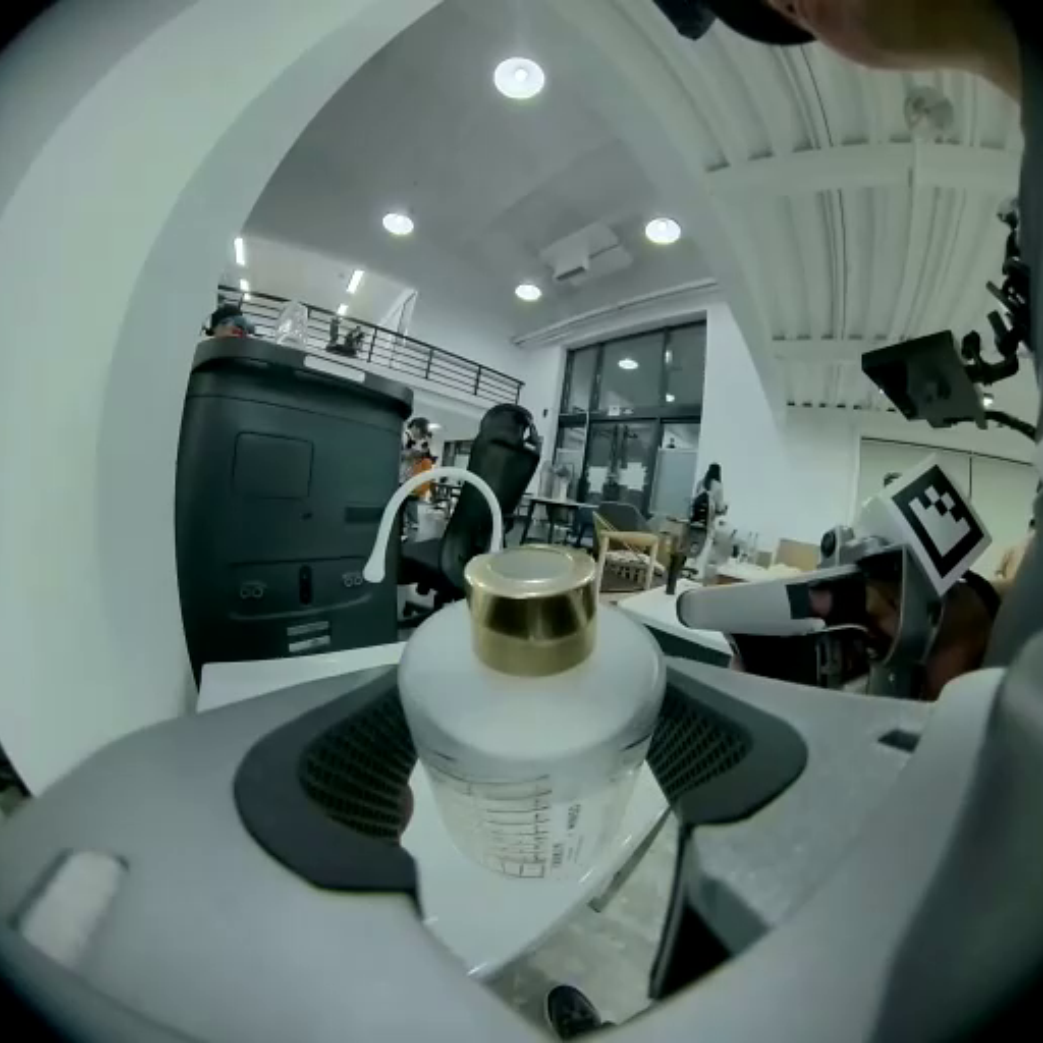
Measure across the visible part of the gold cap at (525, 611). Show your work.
Physical span ≈ 2.5 cm
Edge pixels: (471, 611), (595, 611)
Span in pixels = 595 - 471 = 124 px
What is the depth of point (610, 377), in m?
5.755
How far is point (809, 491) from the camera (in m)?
3.215
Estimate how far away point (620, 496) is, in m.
5.575
